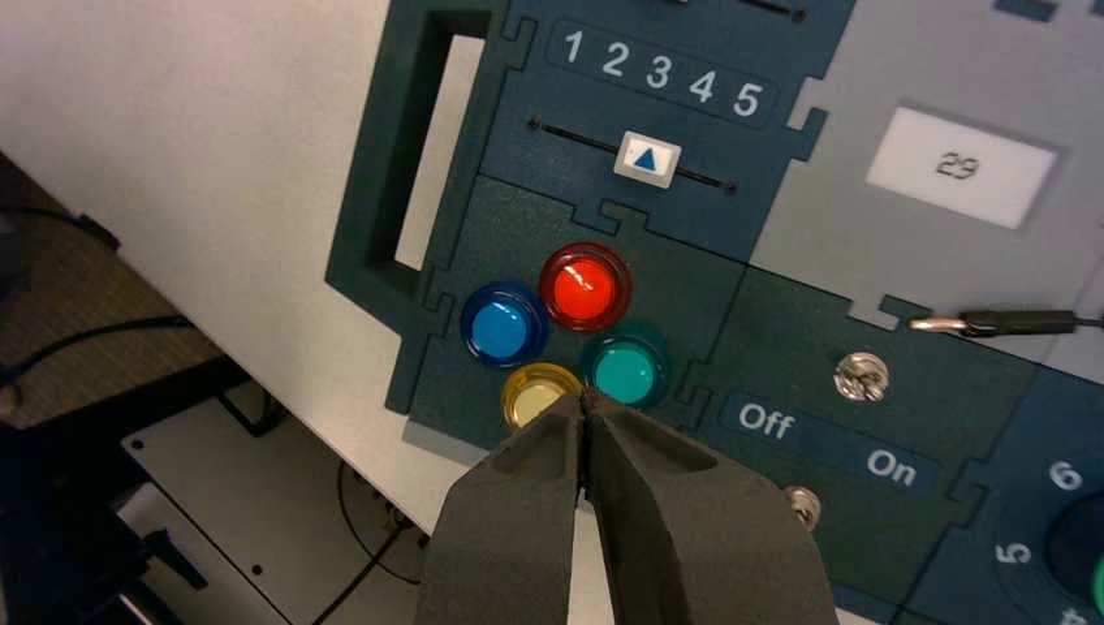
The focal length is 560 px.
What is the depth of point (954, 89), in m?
0.17
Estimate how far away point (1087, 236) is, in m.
0.17
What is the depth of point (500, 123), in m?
0.19
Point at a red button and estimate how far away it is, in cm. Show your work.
Pixel: (586, 285)
Opposite edges: (539, 278), (630, 296)
Size in the image = √((630 - 539)² + (296 - 278)²) = 93 px
Physical size ≈ 3.3 cm
Depth = focal length · physical size / size in the image = 560 · 3.3 / 93 = 19.9 cm
